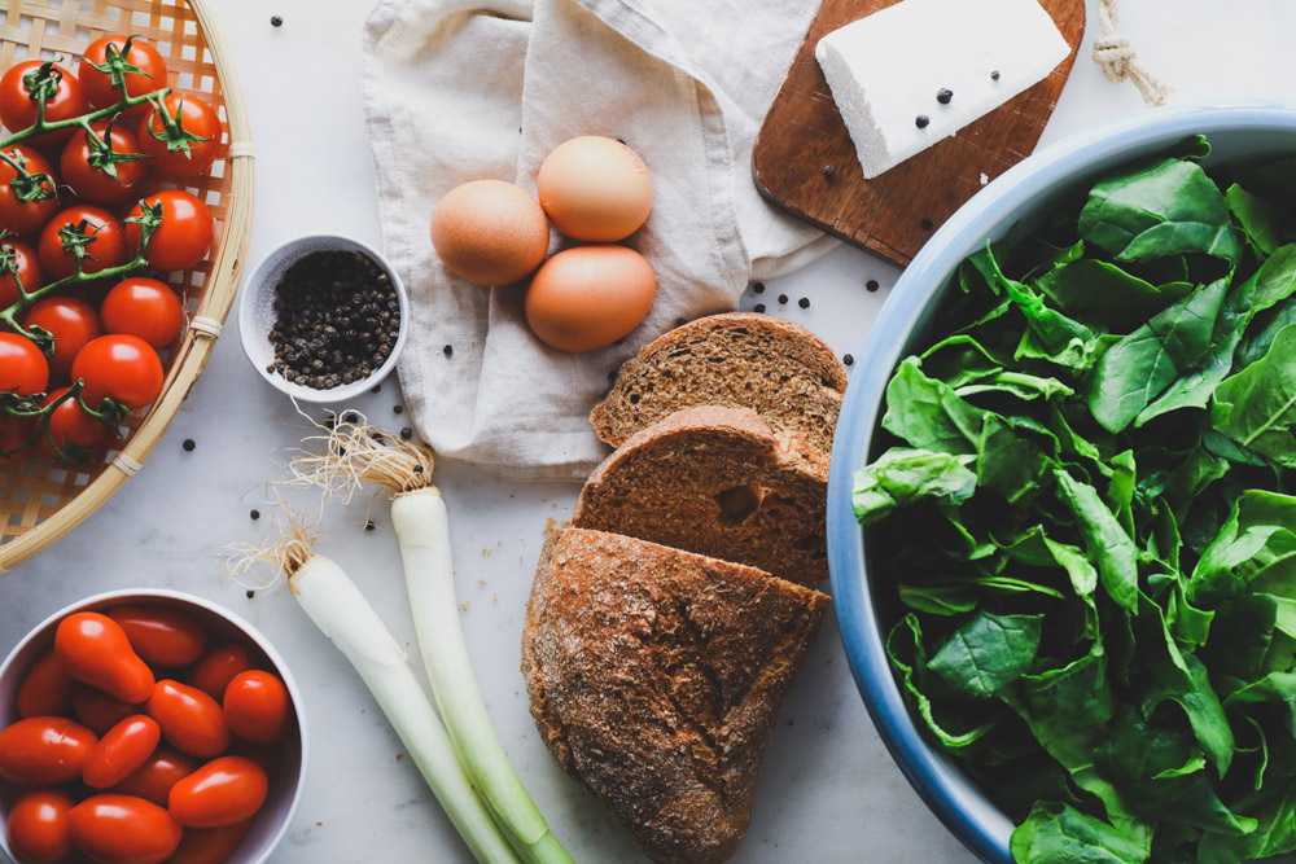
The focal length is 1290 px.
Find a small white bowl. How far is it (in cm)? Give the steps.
Location: (266, 315)
Endpoints: (252, 275), (388, 373)
Span in pixels = √((388 - 252)² + (373 - 275)²) = 168 px
True span ≈ 7.2 cm
Depth = focal length × true span / span in pixels = 1290 × 7.2 / 168 = 55.3 cm
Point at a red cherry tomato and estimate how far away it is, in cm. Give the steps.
Location: (219, 793)
Endpoints: (171, 811), (265, 777)
Span in pixels = √((265 - 171)² + (811 - 777)²) = 100 px
True span ≈ 4.0 cm
Depth = focal length × true span / span in pixels = 1290 × 4.0 / 100 = 51.6 cm
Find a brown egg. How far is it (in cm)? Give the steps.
Location: (590, 297)
Endpoints: (526, 321), (652, 272)
Span in pixels = √((652 - 526)² + (321 - 272)²) = 135 px
True span ≈ 5.7 cm
Depth = focal length × true span / span in pixels = 1290 × 5.7 / 135 = 54.5 cm
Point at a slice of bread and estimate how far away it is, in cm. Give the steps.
Location: (730, 377)
Endpoints: (613, 385), (844, 369)
Span in pixels = √((844 - 613)² + (385 - 369)²) = 232 px
True span ≈ 10.1 cm
Depth = focal length × true span / span in pixels = 1290 × 10.1 / 232 = 56.2 cm
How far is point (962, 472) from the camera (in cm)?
41.0
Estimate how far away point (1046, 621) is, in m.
0.429
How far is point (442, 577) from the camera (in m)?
0.572
